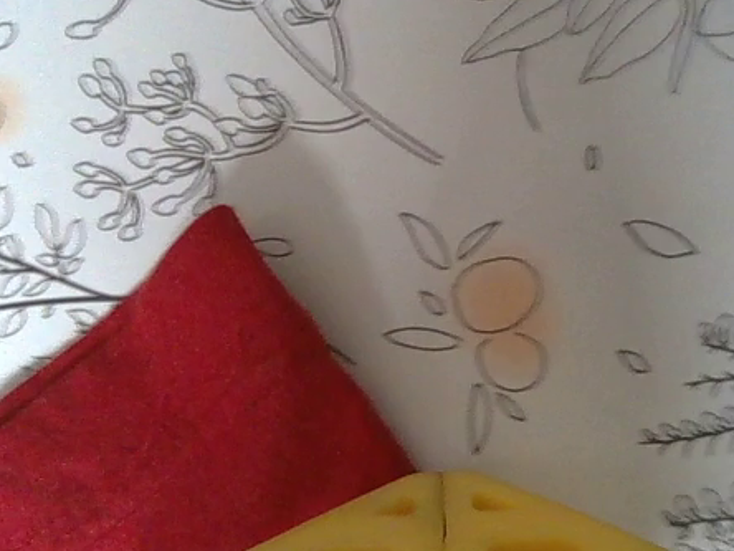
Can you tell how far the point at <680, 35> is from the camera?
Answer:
8.5 cm
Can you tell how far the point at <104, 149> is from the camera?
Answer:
11.0 cm
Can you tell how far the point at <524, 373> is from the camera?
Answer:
9.2 cm
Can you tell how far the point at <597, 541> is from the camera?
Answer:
6.8 cm
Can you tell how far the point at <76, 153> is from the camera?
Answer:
11.2 cm
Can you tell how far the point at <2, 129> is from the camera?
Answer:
11.6 cm
